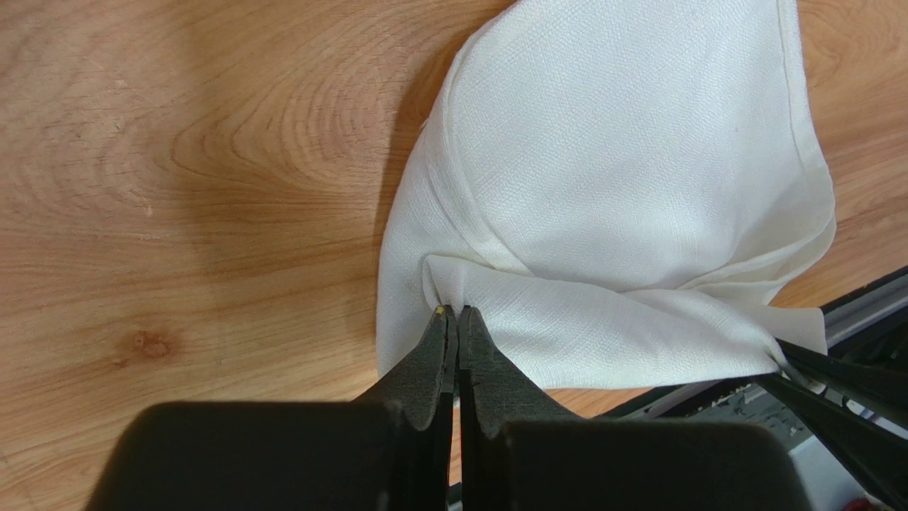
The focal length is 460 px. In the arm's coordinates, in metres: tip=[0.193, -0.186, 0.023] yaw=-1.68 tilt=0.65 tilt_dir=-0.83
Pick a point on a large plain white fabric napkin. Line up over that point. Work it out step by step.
Large plain white fabric napkin: at (613, 208)
Where the gripper would land: (435, 295)
Error right in the picture: about 0.077 m
Error up in the picture: about 0.024 m
Picture right, in the arm's axes = (cos(yaw), sin(yaw)) = (cos(-1.68), sin(-1.68)) = (-0.109, -0.994)
Picture up, in the arm's axes = (-sin(yaw), cos(yaw)) = (0.994, -0.109)
Move = error right * picture right + error up * picture up = 0.077 * (-0.109, -0.994) + 0.024 * (0.994, -0.109) = (0.015, -0.079) m
Goal = tip + move = (0.193, -0.186) + (0.015, -0.079) = (0.208, -0.265) m
Length of the move = sqrt(0.015^2 + (-0.079)^2) = 0.080 m
Lined up before the move (within 0.02 m)? 0.080 >= 0.02, so no
